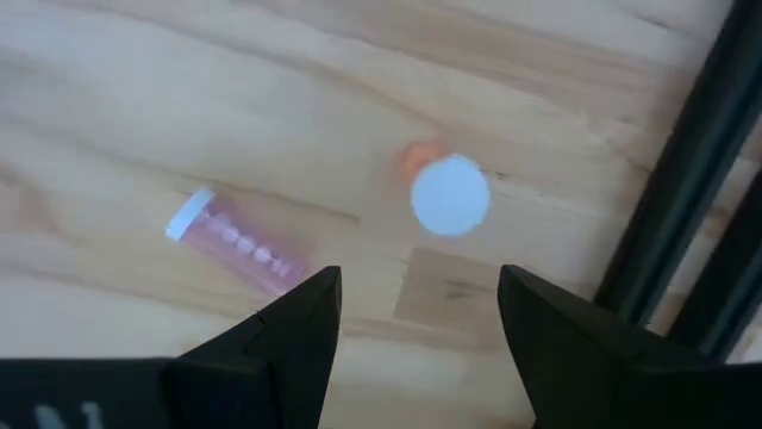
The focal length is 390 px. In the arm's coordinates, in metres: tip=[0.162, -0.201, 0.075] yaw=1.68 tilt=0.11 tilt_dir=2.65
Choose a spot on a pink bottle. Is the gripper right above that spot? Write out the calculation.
Pink bottle: pixel (236, 242)
Going straight down, the gripper lands at: (396, 208)
Error right in the picture ≈ -0.080 m
Error up in the picture ≈ -0.017 m
Picture right, in the arm's axes = (cos(yaw), sin(yaw)) = (cos(1.68), sin(1.68)) = (-0.109, 0.994)
Picture up, in the arm's axes = (-sin(yaw), cos(yaw)) = (-0.994, -0.109)
Move = error right · picture right + error up · picture up = -0.080 · (-0.109, 0.994) + (-0.017) · (-0.994, -0.109) = (0.026, -0.078) m
Target = tip + move = (0.162, -0.201) + (0.026, -0.078) = (0.188, -0.279) m
Length of the move = √(0.026² + (-0.078)²) = 0.082 m
Lined up (within 0.02 m)? 0.082 ≥ 0.02, so no
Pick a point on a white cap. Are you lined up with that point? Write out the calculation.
White cap: pixel (449, 193)
Going straight down, the gripper lands at: (396, 208)
Error right in the picture ≈ 0.012 m
Error up in the picture ≈ 0.021 m
Picture right, in the arm's axes = (cos(yaw), sin(yaw)) = (cos(1.68), sin(1.68)) = (-0.109, 0.994)
Picture up, in the arm's axes = (-sin(yaw), cos(yaw)) = (-0.994, -0.109)
Move = error right · picture right + error up · picture up = 0.012 · (-0.109, 0.994) + 0.021 · (-0.994, -0.109) = (-0.022, 0.010) m
Target = tip + move = (0.162, -0.201) + (-0.022, 0.010) = (0.140, -0.191) m
Length of the move = √((-0.022)² + 0.010²) = 0.024 m
Lined up (within 0.02 m)? 0.024 ≥ 0.02, so no
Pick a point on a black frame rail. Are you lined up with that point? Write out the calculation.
Black frame rail: pixel (685, 156)
Going straight down, the gripper lands at: (396, 208)
Error right in the picture ≈ 0.134 m
Error up in the picture ≈ 0.027 m
Picture right, in the arm's axes = (cos(yaw), sin(yaw)) = (cos(1.68), sin(1.68)) = (-0.109, 0.994)
Picture up, in the arm's axes = (-sin(yaw), cos(yaw)) = (-0.994, -0.109)
Move = error right · picture right + error up · picture up = 0.134 · (-0.109, 0.994) + 0.027 · (-0.994, -0.109) = (-0.041, 0.130) m
Target = tip + move = (0.162, -0.201) + (-0.041, 0.130) = (0.121, -0.071) m
Length of the move = √((-0.041)² + 0.130²) = 0.136 m
Lined up (within 0.02 m)? 0.136 ≥ 0.02, so no
